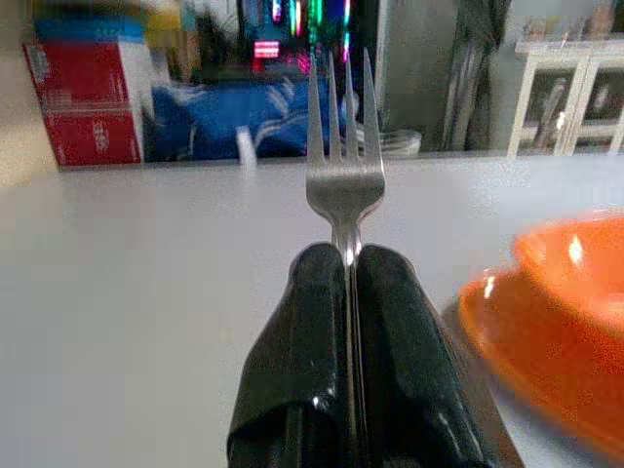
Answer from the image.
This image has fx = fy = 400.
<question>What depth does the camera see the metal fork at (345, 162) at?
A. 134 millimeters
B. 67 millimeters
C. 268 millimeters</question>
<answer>A</answer>
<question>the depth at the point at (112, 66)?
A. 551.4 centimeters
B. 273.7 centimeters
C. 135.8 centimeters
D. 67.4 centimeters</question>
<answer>D</answer>
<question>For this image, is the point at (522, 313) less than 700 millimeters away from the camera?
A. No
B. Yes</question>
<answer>B</answer>
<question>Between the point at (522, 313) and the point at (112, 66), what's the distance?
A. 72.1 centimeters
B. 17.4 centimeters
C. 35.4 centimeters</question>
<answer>A</answer>
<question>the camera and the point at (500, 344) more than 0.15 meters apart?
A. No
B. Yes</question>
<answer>B</answer>
